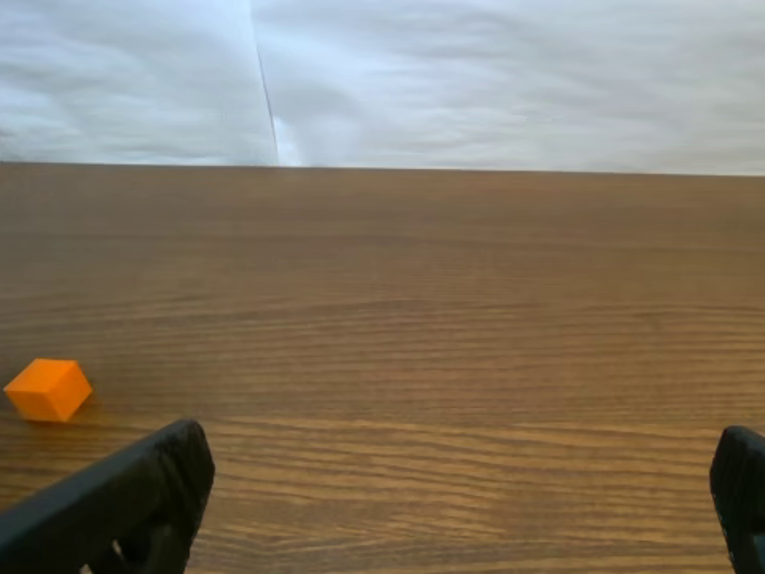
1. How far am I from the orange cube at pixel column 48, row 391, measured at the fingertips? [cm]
31.3
